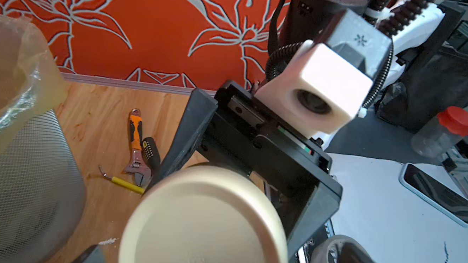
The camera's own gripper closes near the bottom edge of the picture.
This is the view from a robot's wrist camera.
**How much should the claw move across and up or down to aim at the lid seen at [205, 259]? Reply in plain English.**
Getting the TCP in line with the lid seen at [205, 259] takes 0.6 cm left and 0.6 cm down.

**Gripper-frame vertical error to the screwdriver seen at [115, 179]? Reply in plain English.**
For the arm to point straight at the screwdriver seen at [115, 179], its up/down shift in the gripper's own frame is 22.9 cm down.

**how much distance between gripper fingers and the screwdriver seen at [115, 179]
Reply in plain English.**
The screwdriver seen at [115, 179] sits 44.5 cm from the gripper's fingertips.

